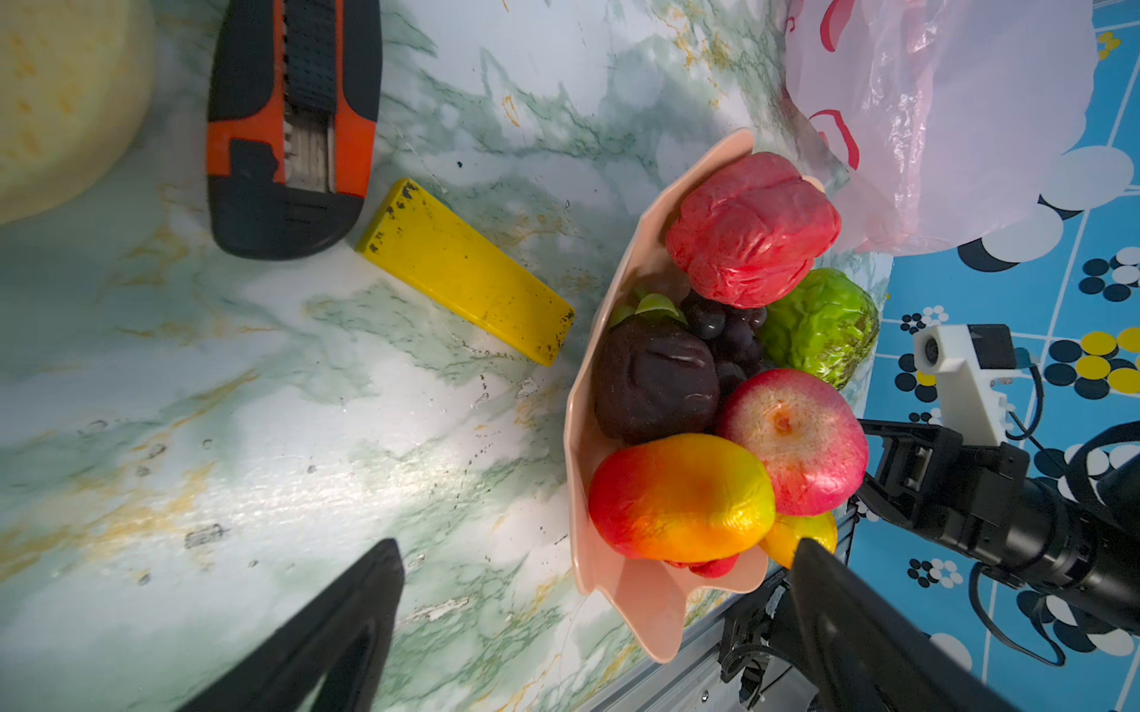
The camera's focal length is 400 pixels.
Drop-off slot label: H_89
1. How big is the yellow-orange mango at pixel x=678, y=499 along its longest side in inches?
2.8
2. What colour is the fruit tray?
Pale pink or peach
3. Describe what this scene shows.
A marble-patterned tabletop holds a container of colourful fruit and vegetable models, with a few other items lying nearby. A plastic bag sits at the upper right, and a black robotic arm with a white camera-like part is visible beside the table. Beyond the table edge is a blue surface with a floral pattern.
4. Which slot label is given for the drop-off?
The drop-off slot label is H_89.
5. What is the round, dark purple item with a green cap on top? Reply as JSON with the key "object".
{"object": "mangosteen"}
